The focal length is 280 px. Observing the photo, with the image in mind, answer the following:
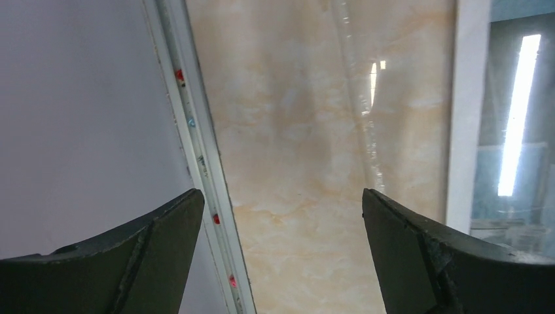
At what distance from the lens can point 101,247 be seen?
0.231ft

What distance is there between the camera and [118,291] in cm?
7.2

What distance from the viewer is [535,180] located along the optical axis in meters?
0.16

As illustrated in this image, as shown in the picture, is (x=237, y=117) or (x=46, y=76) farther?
(x=237, y=117)

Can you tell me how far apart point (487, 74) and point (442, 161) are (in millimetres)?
53

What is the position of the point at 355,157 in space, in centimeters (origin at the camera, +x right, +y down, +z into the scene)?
(4.7, 0.0, 18.2)

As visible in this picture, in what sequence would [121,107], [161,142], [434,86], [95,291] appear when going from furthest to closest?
1. [161,142]
2. [121,107]
3. [434,86]
4. [95,291]

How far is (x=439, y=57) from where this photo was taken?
0.15 metres

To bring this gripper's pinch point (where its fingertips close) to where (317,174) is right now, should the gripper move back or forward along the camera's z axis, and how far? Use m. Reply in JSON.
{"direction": "forward", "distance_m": 0.043}

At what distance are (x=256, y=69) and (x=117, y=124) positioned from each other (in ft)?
0.31

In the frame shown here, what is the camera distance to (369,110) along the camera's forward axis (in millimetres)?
169

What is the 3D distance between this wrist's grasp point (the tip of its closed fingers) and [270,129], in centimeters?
5.4

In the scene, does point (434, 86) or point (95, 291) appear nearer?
point (95, 291)

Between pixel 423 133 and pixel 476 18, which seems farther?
pixel 423 133

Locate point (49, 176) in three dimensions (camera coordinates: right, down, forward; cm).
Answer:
(-11.6, 1.0, 13.9)

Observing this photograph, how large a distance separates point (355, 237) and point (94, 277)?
0.568 feet

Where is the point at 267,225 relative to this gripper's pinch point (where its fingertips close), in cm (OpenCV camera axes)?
(-1.1, 3.3, 6.8)

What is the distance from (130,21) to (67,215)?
0.13m

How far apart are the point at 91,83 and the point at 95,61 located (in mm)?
14

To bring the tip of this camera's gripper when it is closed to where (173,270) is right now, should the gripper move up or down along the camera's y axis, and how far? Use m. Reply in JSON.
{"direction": "down", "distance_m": 0.024}

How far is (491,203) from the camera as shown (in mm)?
172

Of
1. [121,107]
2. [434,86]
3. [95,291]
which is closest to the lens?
[95,291]

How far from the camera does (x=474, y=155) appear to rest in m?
0.16

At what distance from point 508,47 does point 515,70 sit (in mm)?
13

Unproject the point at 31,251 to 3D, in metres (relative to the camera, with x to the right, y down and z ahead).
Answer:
(-0.117, 0.044, 0.131)

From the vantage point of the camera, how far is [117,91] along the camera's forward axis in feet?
0.58

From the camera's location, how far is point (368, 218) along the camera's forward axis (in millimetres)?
135
